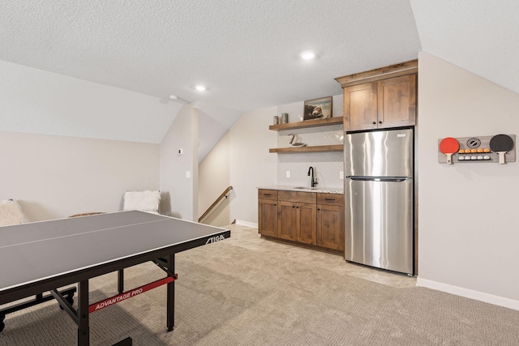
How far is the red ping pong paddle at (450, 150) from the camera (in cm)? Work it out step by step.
Opposite edges: (449, 137), (449, 164)
Real size ≈ 26.7 cm
Apparent size = 164 - 137 = 27 px
Focal length ≈ 260 px
Depth = focal length × real size / apparent size = 260 × 26.7 / 27 = 257.1 cm
